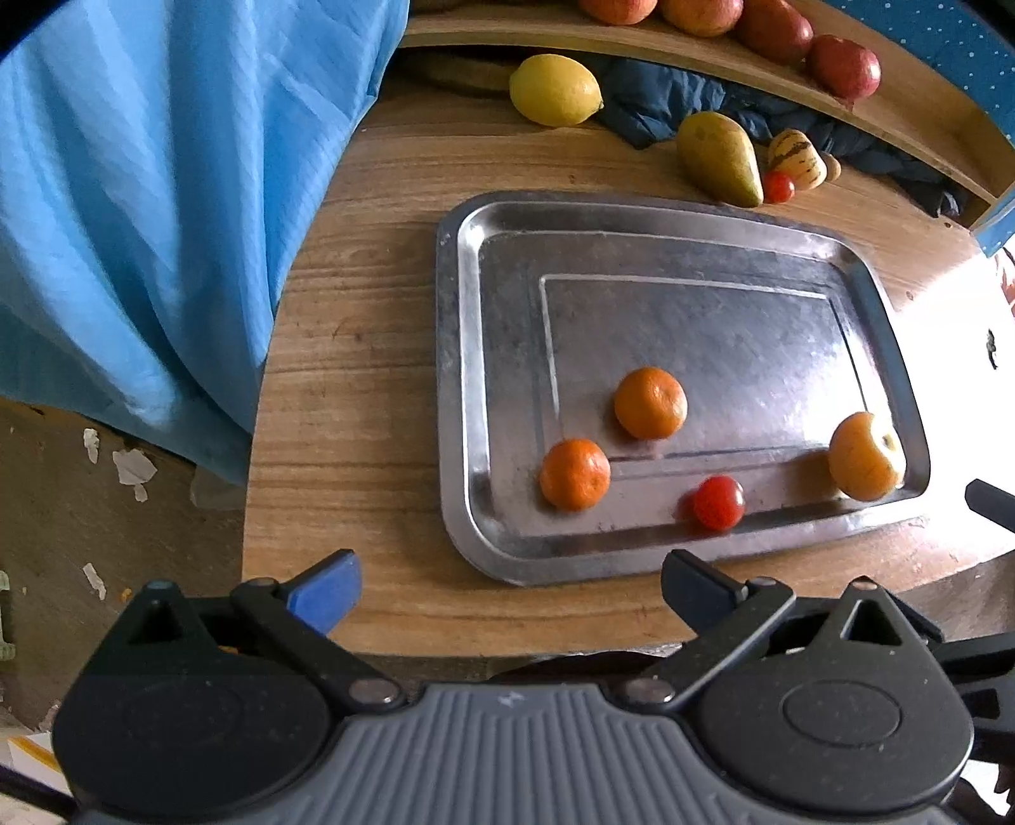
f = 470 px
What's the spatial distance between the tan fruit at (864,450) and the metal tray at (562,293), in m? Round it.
0.18 meters
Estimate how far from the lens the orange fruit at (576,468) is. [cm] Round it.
18 centimeters
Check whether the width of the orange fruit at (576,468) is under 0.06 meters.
yes
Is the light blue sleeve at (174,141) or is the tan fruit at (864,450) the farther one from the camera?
the tan fruit
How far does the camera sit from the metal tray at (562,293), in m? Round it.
0.24 meters
